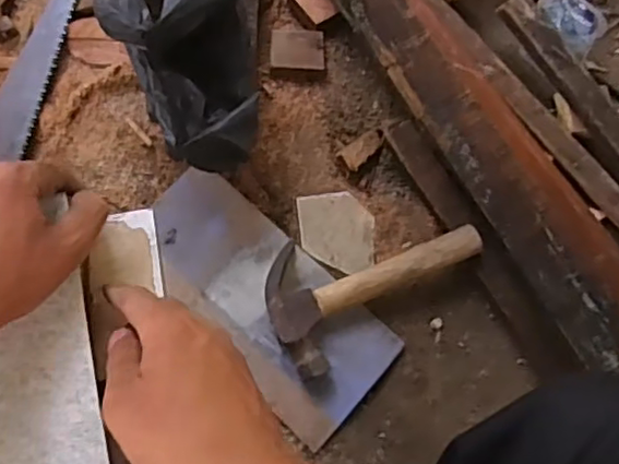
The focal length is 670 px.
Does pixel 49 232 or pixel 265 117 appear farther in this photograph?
pixel 265 117

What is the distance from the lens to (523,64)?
0.783 metres

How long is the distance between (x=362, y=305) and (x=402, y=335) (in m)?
0.049

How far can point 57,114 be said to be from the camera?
0.708 meters

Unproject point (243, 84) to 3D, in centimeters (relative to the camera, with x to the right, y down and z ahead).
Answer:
(-6.4, -14.3, 63.3)

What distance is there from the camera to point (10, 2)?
0.740 m

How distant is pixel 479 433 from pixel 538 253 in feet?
0.944

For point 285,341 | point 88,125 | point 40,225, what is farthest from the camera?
point 88,125

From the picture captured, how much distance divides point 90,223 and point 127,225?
56 millimetres

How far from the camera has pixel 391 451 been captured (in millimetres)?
662

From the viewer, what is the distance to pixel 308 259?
0.694 m

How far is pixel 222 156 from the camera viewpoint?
0.590 m

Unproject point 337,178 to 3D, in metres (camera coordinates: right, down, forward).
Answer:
(0.030, -0.059, 0.724)

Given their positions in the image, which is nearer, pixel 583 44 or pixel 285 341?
pixel 285 341

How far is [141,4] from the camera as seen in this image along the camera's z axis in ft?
1.902

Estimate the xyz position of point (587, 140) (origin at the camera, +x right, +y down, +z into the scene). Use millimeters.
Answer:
(295, -100, 726)

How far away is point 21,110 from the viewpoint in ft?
2.255

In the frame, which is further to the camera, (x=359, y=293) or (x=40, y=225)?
(x=359, y=293)

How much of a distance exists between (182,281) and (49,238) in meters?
0.327

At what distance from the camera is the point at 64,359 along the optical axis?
373 mm

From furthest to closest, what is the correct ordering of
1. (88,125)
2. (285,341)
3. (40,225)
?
(88,125) > (285,341) > (40,225)

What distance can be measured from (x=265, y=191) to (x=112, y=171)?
16.6 cm

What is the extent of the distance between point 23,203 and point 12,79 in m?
0.418
